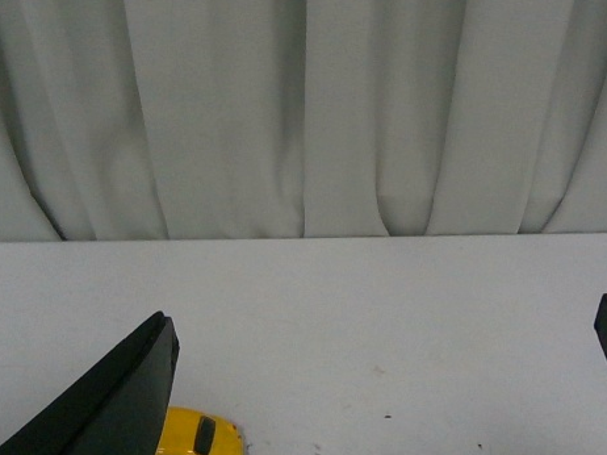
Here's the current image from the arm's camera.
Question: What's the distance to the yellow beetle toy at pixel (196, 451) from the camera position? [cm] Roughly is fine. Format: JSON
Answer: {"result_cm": 33}

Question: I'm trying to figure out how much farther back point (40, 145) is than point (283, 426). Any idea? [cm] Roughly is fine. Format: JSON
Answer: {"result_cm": 13}

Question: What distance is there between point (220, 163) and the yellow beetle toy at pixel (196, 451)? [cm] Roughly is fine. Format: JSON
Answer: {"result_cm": 26}

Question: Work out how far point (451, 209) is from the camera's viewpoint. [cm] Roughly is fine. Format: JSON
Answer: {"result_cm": 53}

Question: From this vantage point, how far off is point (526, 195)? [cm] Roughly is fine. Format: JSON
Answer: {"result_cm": 50}

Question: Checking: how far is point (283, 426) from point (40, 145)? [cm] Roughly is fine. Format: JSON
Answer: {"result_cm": 36}

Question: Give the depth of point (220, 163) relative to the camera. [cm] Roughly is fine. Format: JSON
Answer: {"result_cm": 50}

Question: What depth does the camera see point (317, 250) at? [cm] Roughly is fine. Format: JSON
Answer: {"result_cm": 56}

